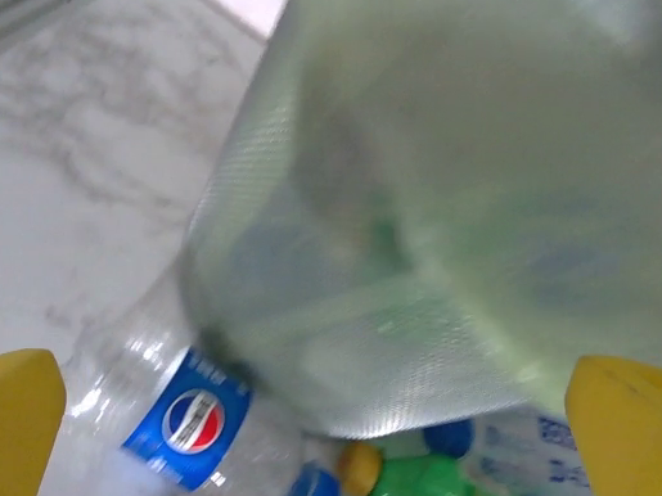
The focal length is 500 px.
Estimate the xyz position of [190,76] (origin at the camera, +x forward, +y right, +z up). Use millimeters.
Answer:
(413, -119, 145)

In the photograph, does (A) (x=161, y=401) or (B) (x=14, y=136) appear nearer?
(A) (x=161, y=401)

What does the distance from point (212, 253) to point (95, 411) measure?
106 millimetres

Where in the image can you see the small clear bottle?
(190,416)

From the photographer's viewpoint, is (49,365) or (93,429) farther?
(93,429)

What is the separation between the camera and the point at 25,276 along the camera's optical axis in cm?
27.7

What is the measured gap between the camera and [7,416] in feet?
0.263

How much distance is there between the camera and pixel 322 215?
0.615 feet

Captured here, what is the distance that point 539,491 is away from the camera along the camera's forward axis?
12.99 inches

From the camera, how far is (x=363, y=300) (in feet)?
0.626

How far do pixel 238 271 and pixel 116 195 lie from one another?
0.137m

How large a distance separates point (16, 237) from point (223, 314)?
13.2 centimetres

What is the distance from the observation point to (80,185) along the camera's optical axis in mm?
319

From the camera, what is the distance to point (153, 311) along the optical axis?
306 mm

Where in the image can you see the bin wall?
[451,174]

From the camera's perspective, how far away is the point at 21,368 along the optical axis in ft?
0.273

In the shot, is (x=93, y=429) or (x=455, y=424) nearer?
(x=93, y=429)

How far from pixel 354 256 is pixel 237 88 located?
30.3cm

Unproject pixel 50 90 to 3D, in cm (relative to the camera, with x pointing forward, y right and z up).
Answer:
(34.0, -19.8, 11.1)
